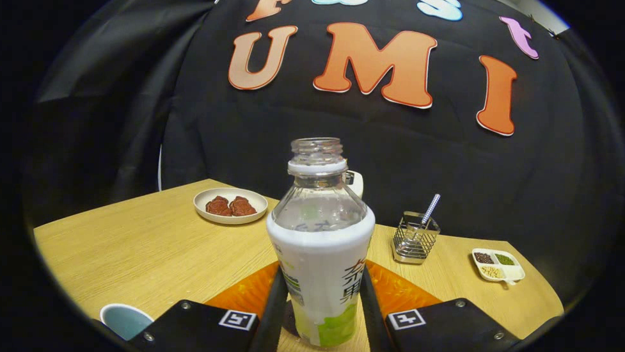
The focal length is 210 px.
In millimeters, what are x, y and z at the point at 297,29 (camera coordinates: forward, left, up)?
(546, 60, 570)

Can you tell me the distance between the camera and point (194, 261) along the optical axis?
281 mm

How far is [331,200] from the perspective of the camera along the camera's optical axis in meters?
0.099

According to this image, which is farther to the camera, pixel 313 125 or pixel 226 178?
pixel 226 178

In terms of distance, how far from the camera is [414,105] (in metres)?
0.476

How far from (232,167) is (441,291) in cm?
74.5

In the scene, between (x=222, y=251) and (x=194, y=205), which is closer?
(x=222, y=251)

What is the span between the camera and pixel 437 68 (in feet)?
1.418

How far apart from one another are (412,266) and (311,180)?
370 millimetres

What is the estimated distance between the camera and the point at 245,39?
2.072ft

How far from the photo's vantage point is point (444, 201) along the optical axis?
0.496 metres

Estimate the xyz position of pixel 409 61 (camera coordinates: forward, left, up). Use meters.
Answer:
(0.453, -0.264, 0.368)

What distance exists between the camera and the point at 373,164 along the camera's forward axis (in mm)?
545

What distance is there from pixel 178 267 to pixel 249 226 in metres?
0.200

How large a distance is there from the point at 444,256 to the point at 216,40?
1.229m

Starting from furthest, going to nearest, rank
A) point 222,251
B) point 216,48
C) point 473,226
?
point 216,48 → point 473,226 → point 222,251

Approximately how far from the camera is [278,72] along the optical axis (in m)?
0.594

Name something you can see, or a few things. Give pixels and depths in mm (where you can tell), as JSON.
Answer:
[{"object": "wooden table", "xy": [153, 251]}, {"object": "orange coaster", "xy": [402, 290], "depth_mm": 92}, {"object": "white plate", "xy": [229, 205], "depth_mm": 488}, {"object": "clear plastic bottle", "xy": [322, 245]}, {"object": "light blue cup", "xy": [124, 320]}, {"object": "wire basket", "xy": [415, 239]}]
